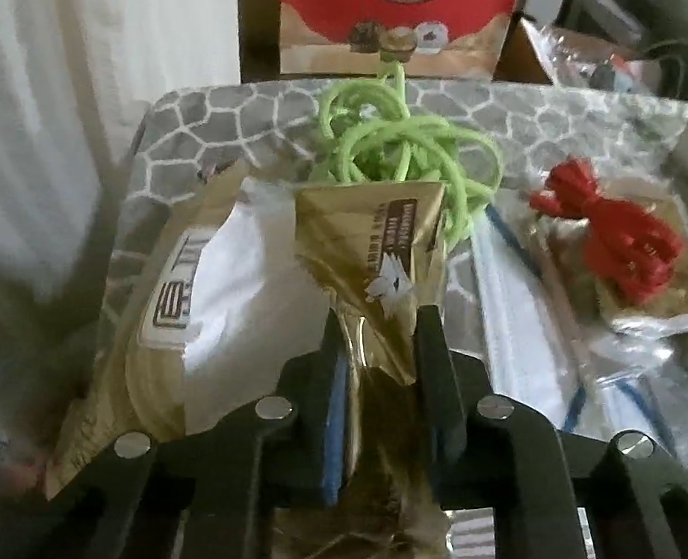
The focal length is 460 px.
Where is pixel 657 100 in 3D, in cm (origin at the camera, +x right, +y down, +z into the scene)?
(28.0, -15.0, 31.8)

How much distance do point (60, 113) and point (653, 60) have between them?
3.254ft

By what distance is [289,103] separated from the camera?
10.50 inches

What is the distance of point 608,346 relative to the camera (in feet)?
0.601

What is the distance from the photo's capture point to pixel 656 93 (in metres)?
0.655

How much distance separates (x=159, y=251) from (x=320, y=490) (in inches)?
4.62

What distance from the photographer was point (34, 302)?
332mm

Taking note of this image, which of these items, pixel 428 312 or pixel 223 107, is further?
pixel 223 107

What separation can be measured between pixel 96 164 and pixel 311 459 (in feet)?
1.060

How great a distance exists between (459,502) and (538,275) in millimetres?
158

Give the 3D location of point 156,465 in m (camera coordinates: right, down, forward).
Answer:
(-0.032, 0.033, 0.069)

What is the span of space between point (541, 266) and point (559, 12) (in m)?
0.991

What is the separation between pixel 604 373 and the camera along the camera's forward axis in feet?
0.575

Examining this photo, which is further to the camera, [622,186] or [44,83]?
[44,83]

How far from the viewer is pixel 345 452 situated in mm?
81

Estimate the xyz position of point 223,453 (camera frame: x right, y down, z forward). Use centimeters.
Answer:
(-2.0, 2.9, 7.1)

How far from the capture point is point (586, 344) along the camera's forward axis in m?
0.184

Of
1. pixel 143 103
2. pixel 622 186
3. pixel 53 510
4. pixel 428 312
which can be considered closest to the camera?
pixel 53 510

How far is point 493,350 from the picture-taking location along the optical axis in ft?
0.597

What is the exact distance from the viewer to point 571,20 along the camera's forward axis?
956 mm

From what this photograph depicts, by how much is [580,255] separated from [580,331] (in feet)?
0.152

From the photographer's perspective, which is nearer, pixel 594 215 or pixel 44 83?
pixel 594 215

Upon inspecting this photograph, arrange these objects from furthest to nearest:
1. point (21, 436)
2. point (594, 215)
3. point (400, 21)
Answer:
point (400, 21)
point (21, 436)
point (594, 215)
